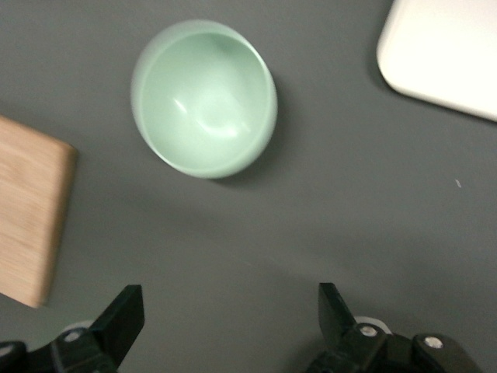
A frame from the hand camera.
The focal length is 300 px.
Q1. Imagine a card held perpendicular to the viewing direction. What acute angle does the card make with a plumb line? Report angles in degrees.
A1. 75

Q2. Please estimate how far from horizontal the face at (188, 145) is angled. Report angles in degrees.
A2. 46

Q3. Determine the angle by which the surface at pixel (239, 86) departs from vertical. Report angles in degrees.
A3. 69

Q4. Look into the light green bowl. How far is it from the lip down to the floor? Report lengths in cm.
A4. 5

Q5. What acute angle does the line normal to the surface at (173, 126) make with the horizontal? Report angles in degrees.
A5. 38

